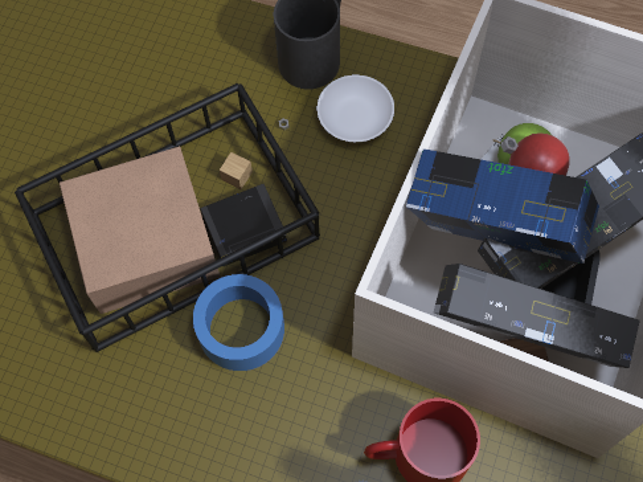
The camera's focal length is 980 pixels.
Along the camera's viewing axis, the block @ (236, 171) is 1.24 m out.
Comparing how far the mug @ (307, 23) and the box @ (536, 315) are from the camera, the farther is the mug.
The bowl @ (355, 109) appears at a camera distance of 1.30 m.
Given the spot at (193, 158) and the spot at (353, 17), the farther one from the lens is the spot at (353, 17).
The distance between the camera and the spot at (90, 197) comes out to 1.18 m.
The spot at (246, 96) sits 1.23 m from the camera.
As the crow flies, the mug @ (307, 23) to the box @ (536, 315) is 0.54 m.
